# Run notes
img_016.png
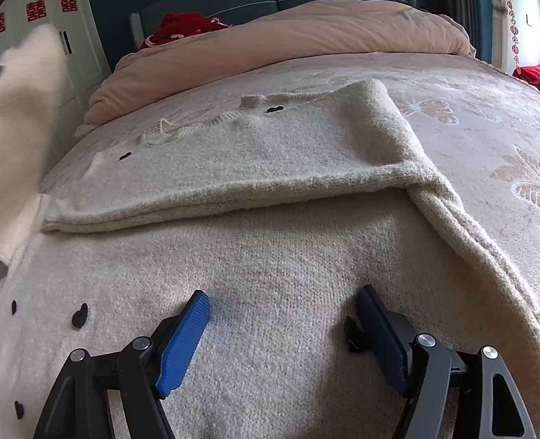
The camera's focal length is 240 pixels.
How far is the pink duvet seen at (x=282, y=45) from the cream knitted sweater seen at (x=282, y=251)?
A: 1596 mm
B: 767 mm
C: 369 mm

B

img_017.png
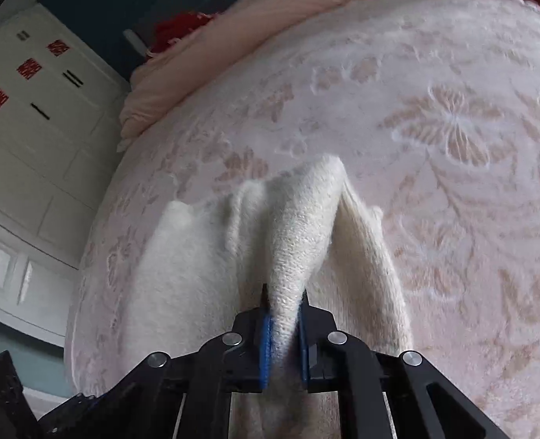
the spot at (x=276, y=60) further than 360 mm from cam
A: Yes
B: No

A

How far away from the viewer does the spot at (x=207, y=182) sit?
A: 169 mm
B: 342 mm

B

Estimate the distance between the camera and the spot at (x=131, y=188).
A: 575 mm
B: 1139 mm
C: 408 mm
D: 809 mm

A

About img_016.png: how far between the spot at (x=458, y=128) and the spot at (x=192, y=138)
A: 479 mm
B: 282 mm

B

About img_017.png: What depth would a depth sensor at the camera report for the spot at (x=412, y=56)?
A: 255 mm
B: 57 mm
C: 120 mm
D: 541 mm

A

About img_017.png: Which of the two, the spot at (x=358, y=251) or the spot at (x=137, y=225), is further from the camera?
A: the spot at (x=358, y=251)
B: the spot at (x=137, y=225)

B

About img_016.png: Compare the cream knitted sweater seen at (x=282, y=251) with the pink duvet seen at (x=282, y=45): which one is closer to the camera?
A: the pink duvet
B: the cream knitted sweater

B

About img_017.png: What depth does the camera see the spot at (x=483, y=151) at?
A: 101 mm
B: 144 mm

B

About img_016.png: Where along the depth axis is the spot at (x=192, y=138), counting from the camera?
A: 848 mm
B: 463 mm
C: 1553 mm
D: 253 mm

D

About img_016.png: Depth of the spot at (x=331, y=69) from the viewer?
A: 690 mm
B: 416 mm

B

